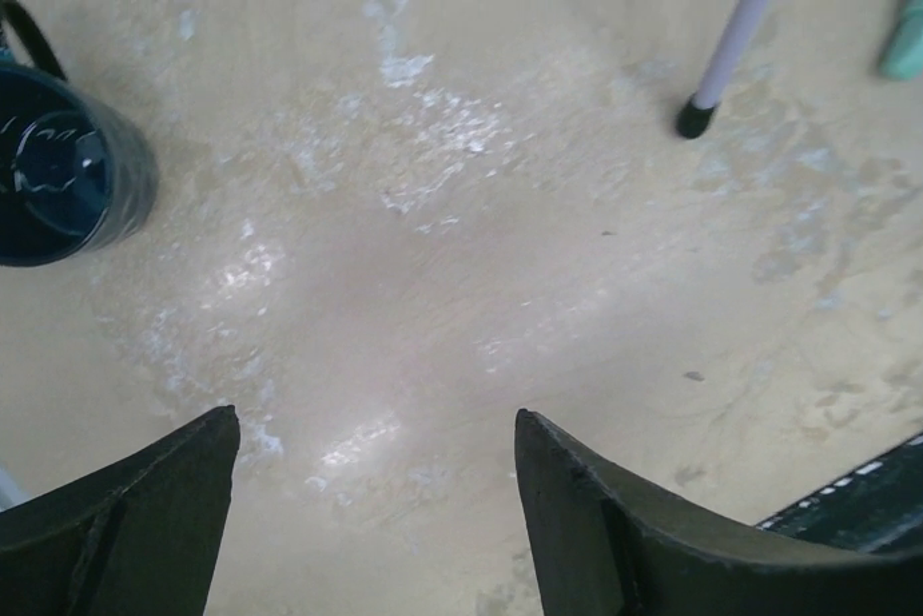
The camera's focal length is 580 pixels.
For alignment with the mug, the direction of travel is left.
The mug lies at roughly 31.4 cm from the camera.
